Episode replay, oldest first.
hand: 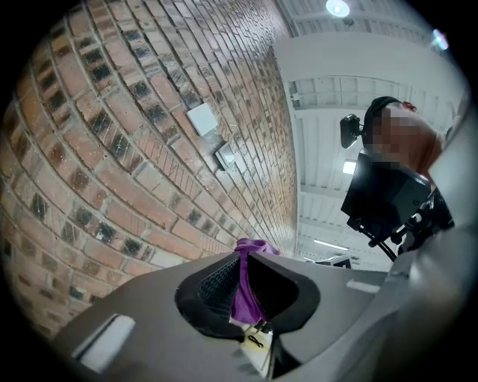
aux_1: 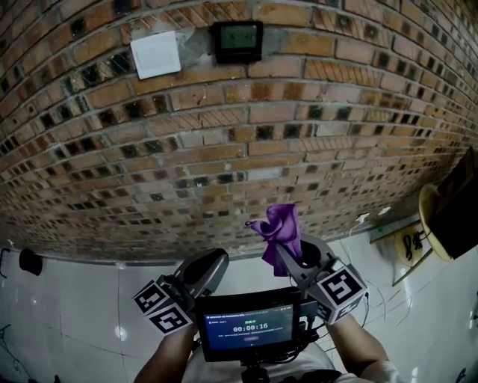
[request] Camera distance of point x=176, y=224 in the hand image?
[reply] Point x=176, y=224 in the hand image sits about 12.7 in away.
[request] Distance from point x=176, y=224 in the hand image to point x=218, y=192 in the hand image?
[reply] Best guess: 7.6 in.
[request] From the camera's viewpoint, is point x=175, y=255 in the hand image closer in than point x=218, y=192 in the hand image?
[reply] Yes.
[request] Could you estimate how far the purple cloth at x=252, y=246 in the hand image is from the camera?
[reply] It's about 7.2 in away.
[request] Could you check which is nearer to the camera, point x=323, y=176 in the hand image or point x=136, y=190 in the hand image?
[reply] The closer one is point x=136, y=190 in the hand image.
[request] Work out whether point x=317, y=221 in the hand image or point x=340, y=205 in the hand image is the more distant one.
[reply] Point x=317, y=221 in the hand image is farther.
